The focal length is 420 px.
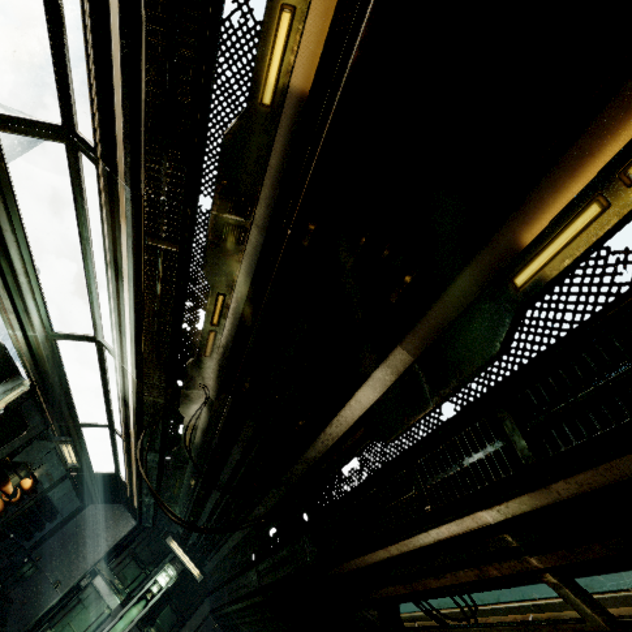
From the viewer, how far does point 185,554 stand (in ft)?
45.2

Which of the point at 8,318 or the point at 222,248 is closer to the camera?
the point at 222,248

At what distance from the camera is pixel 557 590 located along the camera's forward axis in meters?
2.78

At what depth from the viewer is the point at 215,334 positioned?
5178 millimetres

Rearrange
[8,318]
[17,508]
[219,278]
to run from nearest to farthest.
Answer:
[219,278] → [8,318] → [17,508]

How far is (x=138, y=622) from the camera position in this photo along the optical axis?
42.7ft

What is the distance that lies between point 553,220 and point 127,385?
641 centimetres

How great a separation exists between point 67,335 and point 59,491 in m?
8.07

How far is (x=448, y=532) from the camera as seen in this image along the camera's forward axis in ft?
10.4

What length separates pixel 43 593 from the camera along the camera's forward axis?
12.6 m

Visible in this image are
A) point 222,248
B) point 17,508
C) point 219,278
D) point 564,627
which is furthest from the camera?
point 17,508

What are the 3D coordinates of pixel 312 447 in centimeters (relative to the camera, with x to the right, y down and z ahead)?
(-7, 158, 522)

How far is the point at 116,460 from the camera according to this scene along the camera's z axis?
11.0m

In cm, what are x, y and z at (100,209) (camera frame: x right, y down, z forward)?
(-220, -110, 405)

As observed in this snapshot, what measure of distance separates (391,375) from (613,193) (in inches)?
83.9

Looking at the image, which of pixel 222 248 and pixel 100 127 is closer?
pixel 100 127

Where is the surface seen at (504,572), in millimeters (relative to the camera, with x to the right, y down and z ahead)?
(1248, 1702, 3014)

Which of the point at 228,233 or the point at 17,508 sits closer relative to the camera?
the point at 228,233

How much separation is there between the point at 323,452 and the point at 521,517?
2745 millimetres

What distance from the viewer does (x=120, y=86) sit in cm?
285

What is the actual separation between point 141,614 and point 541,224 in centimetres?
1541

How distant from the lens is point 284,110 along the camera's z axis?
2.89 meters

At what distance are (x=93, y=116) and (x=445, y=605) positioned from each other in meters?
6.51
